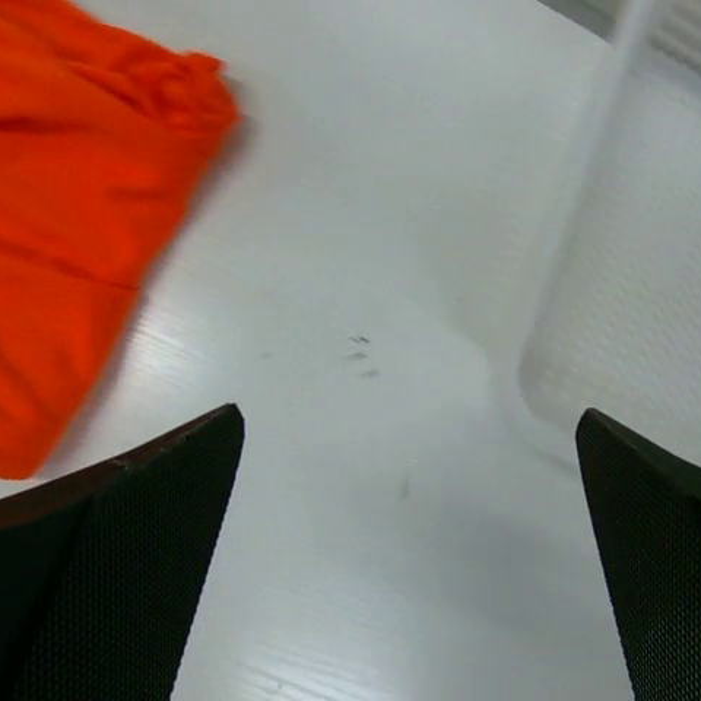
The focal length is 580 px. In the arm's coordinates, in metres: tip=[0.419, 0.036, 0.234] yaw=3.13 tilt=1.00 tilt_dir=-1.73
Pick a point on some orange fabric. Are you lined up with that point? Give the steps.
Orange fabric: at (88, 130)
Spot straight below the gripper: (341, 415)
Error right in the image ≈ -0.148 m
Error up in the image ≈ 0.158 m
Image right, in the arm's axes = (cos(yaw), sin(yaw)) = (cos(3.13), sin(3.13)) = (-1.000, 0.012)
Image up, in the arm's axes = (-sin(yaw), cos(yaw)) = (-0.012, -1.000)
Move = error right * image right + error up * image up = -0.148 * (-1.000, 0.012) + 0.158 * (-0.012, -1.000) = (0.146, -0.160) m
Target = tip + move = (0.419, 0.036) + (0.146, -0.160) = (0.565, -0.124) m
Length of the move = sqrt(0.146^2 + (-0.160)^2) = 0.217 m
Lined up (within 0.02 m)? 0.217 >= 0.02, so no
